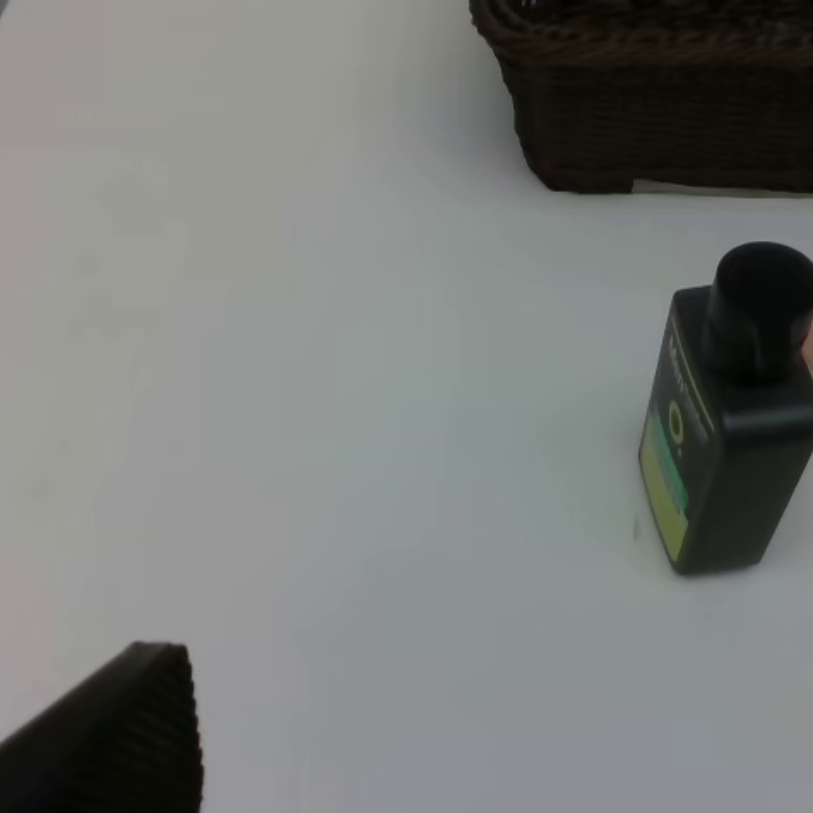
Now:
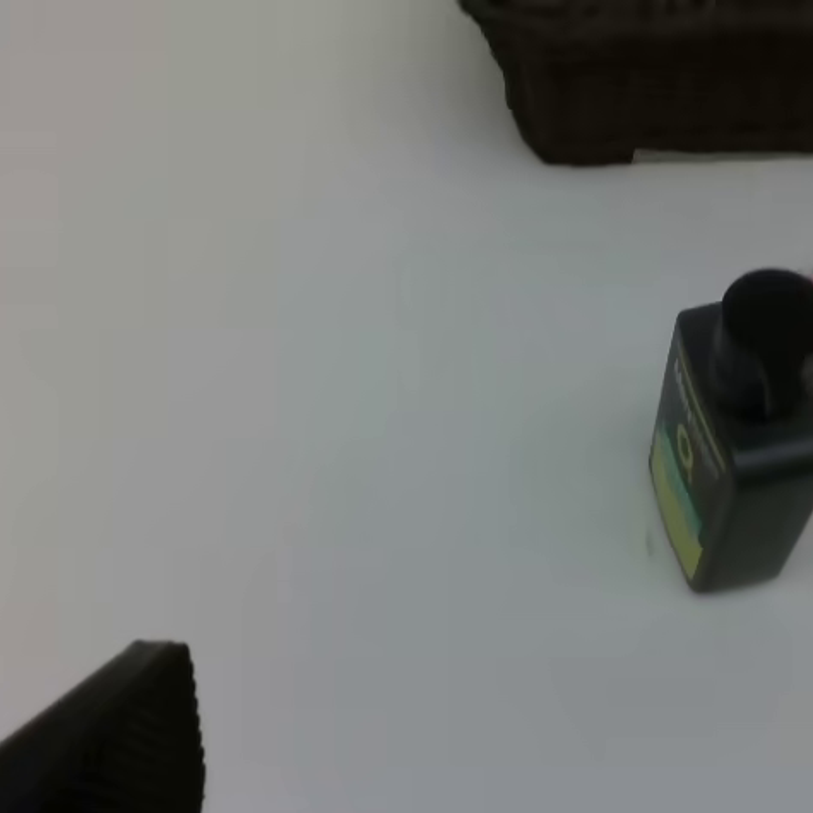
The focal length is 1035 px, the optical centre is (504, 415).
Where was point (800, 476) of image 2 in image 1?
[786, 442]
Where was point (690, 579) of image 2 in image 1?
[675, 561]
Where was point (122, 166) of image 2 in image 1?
[150, 167]
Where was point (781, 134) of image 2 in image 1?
[774, 171]
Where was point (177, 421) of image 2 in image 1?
[185, 395]
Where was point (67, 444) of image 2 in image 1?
[77, 409]
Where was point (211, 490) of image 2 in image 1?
[214, 458]
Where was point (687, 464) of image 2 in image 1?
[677, 440]
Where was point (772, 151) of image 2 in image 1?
[766, 189]
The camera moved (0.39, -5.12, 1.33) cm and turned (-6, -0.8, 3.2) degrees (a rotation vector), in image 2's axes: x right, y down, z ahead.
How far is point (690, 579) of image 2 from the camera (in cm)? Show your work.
In image 1: (675, 561)
Lens distortion: small
Corrected for the turn = (675, 561) rotated by (6, 0.8, -3.2) degrees = (693, 442)
Disparity in y = 442 - 579 = -137 px
Pixels from centre = 442 - 415 = 27 px
Depth = (focal length * move down - pixels from centre * move ahead) / disparity = (1035 * (-5.12) - 27 * 1.33) / (-137) = (-5299.2 - 35.91) / (-137) = -5335.11 / (-137) = 38.9 cm
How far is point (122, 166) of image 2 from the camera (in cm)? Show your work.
In image 1: (150, 167)
Lens distortion: small
Corrected for the turn = (150, 167) rotated by (6, 0.8, -3.2) degrees = (139, 71)
Disparity in y = 71 - 166 = -95 px
Pixels from centre = 71 - 415 = -344 px
Depth = (focal length * move down - pixels from centre * move ahead) / disparity = (1035 * (-5.12) - (-344) * 1.33) / (-95) = (-5299.2 - (-457.52)) / (-95) = -4841.68 / (-95) = 51.0 cm
